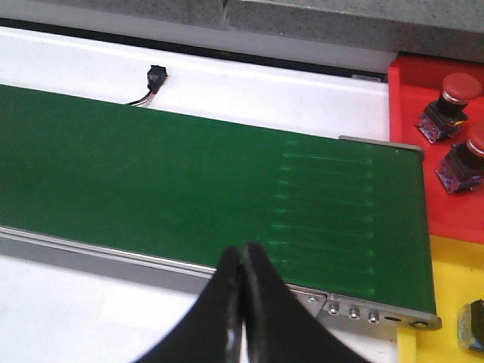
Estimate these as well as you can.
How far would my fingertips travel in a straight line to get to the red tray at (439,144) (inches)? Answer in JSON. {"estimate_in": 15.7}
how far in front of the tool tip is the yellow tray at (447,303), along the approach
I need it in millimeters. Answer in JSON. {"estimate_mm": 169}
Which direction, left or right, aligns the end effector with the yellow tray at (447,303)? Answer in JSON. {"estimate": "right"}
